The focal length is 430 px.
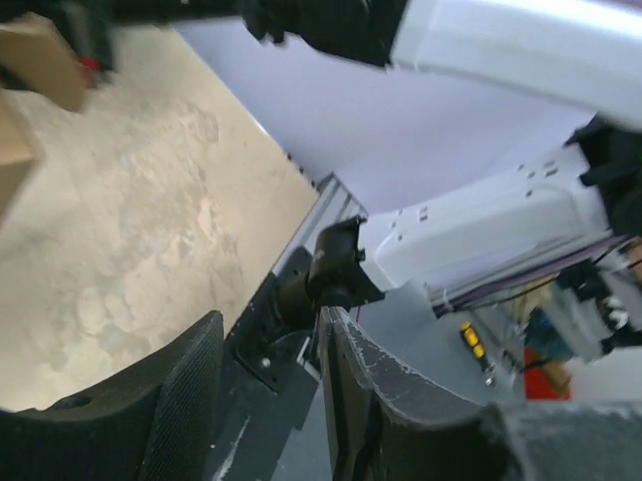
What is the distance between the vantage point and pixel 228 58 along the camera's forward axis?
67.8 cm

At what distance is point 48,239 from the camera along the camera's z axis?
1.185 ft

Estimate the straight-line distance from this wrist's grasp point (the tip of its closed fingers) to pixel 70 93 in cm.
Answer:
19.3

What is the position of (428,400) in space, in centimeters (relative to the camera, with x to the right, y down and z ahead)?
(1.9, 2.8, 7.6)

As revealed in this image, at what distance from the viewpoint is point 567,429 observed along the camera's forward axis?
34 mm

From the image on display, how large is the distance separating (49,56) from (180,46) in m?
0.432

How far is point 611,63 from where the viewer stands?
0.835 feet

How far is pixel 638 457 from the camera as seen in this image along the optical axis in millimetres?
33

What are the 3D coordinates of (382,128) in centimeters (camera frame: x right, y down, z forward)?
(9.4, -17.2, 67.0)

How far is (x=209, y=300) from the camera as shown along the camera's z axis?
455 mm

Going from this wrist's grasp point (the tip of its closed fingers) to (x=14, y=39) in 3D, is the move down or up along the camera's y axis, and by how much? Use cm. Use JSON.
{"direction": "up", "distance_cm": 12.7}

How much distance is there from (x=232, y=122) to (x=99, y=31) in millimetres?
402

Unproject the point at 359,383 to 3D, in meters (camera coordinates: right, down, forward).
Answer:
(0.008, 0.029, 0.088)

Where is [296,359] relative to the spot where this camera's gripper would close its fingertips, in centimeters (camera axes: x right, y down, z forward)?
(-1.4, 11.1, 34.6)

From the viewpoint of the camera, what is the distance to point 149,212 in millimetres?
450

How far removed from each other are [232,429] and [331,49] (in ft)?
1.102

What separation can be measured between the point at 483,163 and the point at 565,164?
33.7 centimetres

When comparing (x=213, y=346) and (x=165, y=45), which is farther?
(x=165, y=45)

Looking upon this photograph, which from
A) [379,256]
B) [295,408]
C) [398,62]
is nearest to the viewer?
[398,62]

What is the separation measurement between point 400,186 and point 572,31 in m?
0.472

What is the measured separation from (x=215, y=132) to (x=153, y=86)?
3.74 inches

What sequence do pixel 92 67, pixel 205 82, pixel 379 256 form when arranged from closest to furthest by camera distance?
pixel 92 67
pixel 379 256
pixel 205 82

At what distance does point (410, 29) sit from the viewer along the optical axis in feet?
0.811

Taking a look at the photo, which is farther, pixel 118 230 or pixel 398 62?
pixel 118 230

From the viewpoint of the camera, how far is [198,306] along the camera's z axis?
44.2 cm

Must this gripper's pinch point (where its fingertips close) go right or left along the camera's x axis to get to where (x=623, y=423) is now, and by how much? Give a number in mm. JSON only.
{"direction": "right", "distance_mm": 39}

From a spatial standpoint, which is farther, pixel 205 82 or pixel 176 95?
pixel 205 82
